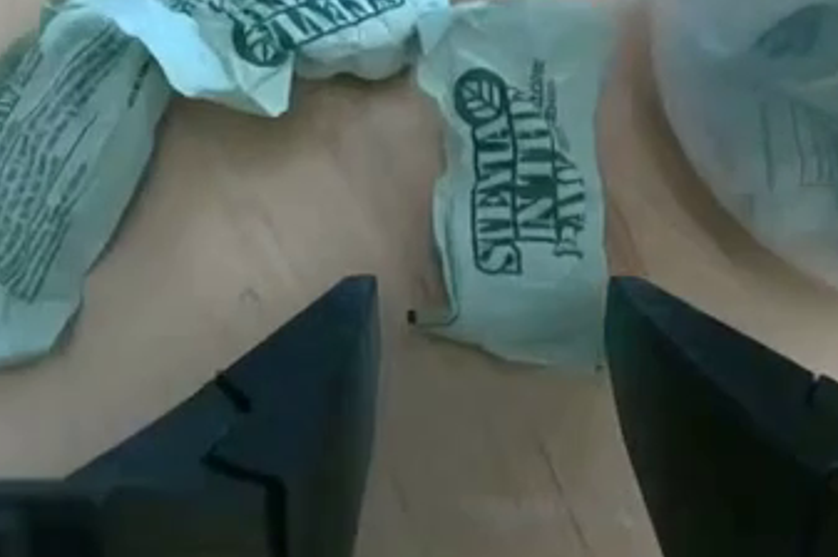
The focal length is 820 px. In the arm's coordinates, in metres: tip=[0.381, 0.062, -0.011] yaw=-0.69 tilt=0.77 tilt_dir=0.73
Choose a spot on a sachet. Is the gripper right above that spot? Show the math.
Sachet: at (525, 175)
Where the gripper would land: (513, 319)
Offset right in the image: about 0.001 m
Offset up in the image: about 0.020 m
Image right, in the arm's axes = (cos(yaw), sin(yaw)) = (cos(-0.69), sin(-0.69)) = (0.771, -0.637)
Image up, in the arm's axes = (-sin(yaw), cos(yaw)) = (0.637, 0.771)
Move = offset right * image right + offset up * image up = 0.001 * (0.771, -0.637) + 0.020 * (0.637, 0.771) = (0.014, 0.015) m
New position = tip + move = (0.381, 0.062) + (0.014, 0.015) = (0.395, 0.077) m
Length of the move = sqrt(0.014^2 + 0.015^2) = 0.021 m
Lined up (within 0.02 m)? 0.021 >= 0.02, so no
